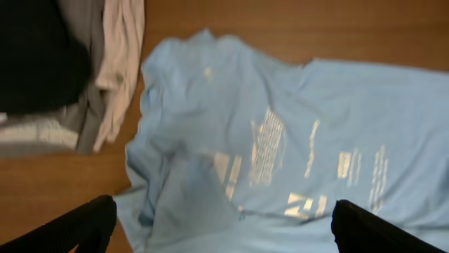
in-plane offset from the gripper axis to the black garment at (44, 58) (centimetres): left by 21, then up by 3
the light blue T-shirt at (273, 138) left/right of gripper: right
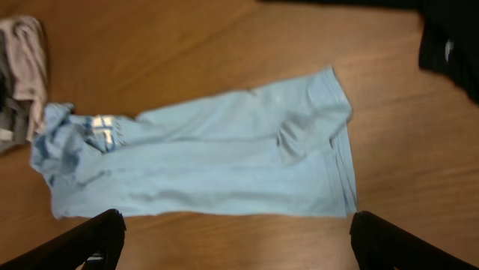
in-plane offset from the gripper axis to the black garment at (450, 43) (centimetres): right by 24, then up by 5
